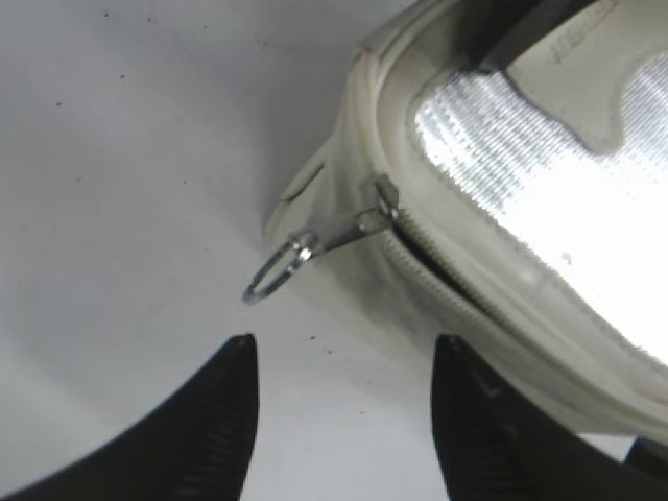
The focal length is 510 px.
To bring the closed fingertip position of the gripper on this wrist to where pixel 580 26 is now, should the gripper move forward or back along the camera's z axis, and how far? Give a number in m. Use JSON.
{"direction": "forward", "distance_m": 0.033}

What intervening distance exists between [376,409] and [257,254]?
10.1 centimetres

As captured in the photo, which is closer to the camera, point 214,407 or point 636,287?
point 214,407

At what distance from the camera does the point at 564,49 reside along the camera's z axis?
0.493ft

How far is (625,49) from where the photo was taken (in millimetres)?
157

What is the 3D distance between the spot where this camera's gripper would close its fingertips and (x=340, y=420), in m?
0.152

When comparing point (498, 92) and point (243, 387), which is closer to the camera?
point (243, 387)

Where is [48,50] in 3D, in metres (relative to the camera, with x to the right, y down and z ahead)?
(-0.136, -0.087, 0.247)

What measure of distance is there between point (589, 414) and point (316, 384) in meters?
0.142

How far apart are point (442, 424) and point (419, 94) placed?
8.0 centimetres

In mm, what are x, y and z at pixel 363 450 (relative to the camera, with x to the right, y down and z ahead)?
(15, 109, 260)

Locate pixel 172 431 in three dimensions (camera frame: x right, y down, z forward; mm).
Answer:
(-24, 30, 78)

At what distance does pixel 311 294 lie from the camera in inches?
10.43

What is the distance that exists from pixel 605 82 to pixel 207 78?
7.36 inches

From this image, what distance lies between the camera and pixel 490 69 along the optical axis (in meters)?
0.140

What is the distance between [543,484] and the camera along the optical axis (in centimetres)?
6.5

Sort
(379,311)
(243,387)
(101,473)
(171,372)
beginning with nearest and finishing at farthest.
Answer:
1. (101,473)
2. (243,387)
3. (379,311)
4. (171,372)

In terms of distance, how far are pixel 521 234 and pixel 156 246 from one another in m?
0.175

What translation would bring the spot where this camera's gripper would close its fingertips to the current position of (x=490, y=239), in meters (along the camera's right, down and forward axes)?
(0.038, -0.030, 0.011)

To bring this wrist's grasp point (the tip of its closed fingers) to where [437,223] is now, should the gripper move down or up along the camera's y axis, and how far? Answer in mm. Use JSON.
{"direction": "up", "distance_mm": 34}

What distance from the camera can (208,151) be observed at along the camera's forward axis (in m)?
0.260

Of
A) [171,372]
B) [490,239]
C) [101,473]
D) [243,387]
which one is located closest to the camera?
[101,473]

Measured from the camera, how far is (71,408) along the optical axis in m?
0.227

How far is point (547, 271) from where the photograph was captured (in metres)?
0.136

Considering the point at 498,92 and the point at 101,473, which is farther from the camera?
the point at 498,92

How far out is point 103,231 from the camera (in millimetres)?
242
